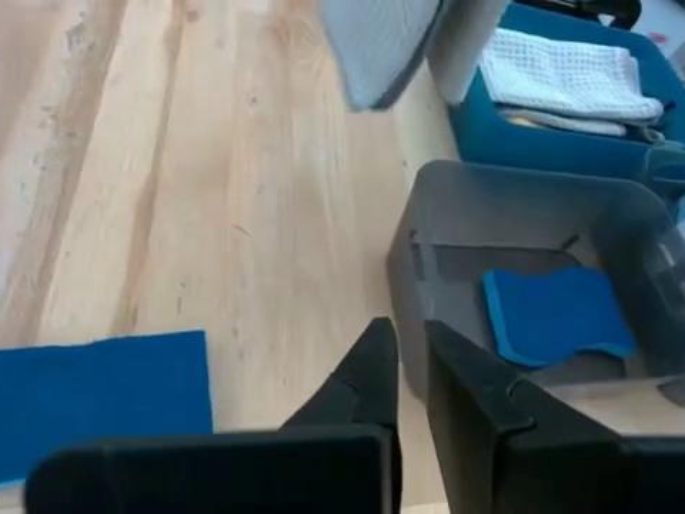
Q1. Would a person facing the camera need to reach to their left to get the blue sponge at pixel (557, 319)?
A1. Yes

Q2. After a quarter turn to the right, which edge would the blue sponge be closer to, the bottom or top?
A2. Bottom

